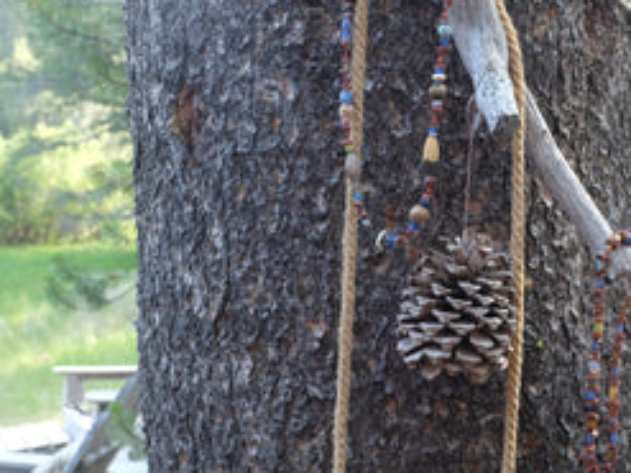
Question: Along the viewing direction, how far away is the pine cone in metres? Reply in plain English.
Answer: The pine cone appears at a camera distance of 1.29m.

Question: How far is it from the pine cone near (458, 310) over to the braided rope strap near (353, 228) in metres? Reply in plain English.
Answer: Straight-line distance, the pine cone near (458, 310) to the braided rope strap near (353, 228): 0.11m.

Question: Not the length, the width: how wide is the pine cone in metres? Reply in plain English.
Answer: The real width of the pine cone is roughly 0.09m.

